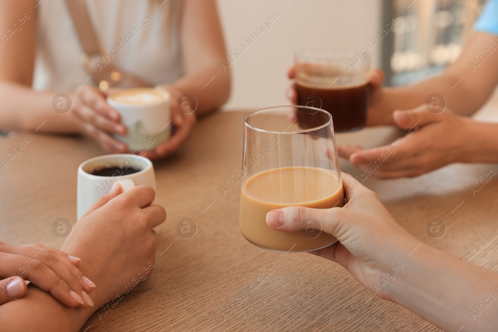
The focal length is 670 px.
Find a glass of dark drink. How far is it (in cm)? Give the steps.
Location: (333, 86)
Endpoints: (309, 50), (360, 128)
Size in the image = √((360 - 309)² + (128 - 50)²) = 93 px
Physical size ≈ 10.8 cm
Depth = focal length · physical size / size in the image = 670 · 10.8 / 93 = 77.8 cm
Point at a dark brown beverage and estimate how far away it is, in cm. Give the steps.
Location: (335, 104)
Endpoints: (297, 100), (366, 108)
Size in the image = √((366 - 297)² + (108 - 100)²) = 69 px
Physical size ≈ 8.0 cm
Depth = focal length · physical size / size in the image = 670 · 8.0 / 69 = 77.7 cm
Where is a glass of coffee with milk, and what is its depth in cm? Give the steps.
Location: (288, 175)
Endpoints: (284, 251), (293, 105)
Size in the image = √((293 - 284)² + (251 - 105)²) = 146 px
Physical size ≈ 12.1 cm
Depth = focal length · physical size / size in the image = 670 · 12.1 / 146 = 55.5 cm
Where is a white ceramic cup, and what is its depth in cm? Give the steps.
Location: (105, 183)
Endpoints: (77, 190), (151, 162)
Size in the image = √((151 - 77)² + (190 - 162)²) = 79 px
Physical size ≈ 7.5 cm
Depth = focal length · physical size / size in the image = 670 · 7.5 / 79 = 63.6 cm
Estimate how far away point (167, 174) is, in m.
0.775
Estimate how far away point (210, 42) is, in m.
1.040
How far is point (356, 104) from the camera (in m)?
0.767
